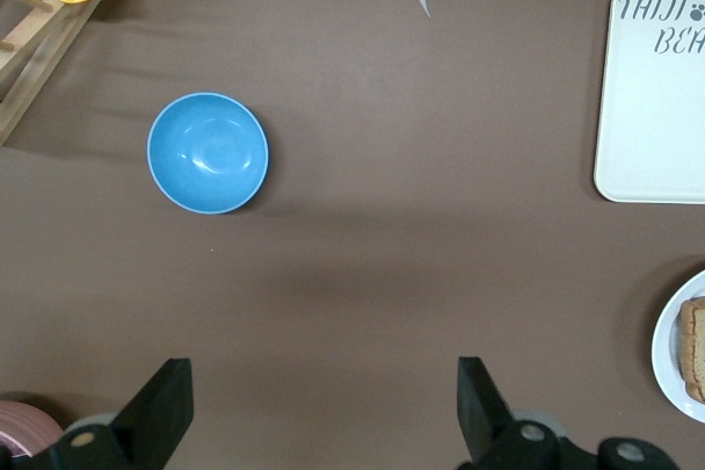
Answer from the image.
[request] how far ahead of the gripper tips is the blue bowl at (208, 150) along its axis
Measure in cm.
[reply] 37.8 cm
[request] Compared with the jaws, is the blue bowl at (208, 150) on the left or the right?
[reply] left
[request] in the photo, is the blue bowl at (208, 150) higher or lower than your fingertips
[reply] higher
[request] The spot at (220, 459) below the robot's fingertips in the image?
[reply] yes
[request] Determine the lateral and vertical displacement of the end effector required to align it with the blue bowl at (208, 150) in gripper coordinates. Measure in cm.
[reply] left by 16.5 cm / up by 8.5 cm
